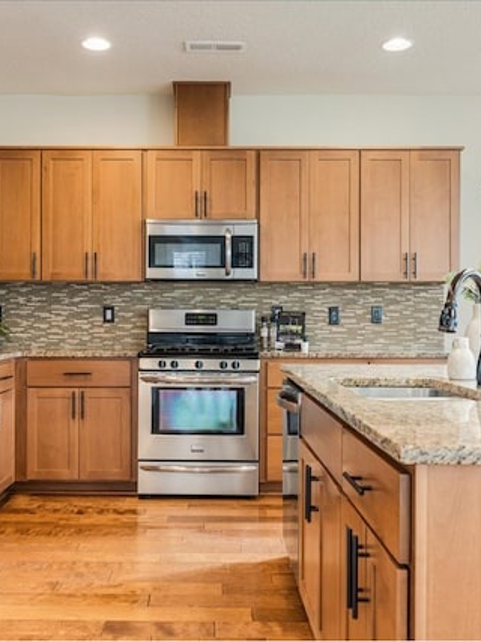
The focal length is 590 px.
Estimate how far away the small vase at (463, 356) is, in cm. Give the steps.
Endpoints: (461, 336), (461, 381)
Real size ~ 16.1 cm
Size in the image = 381 - 336 = 45 px
Distance from the camera = focal length * real size / size in the image = 590 * 16.1 / 45 = 211.1 cm
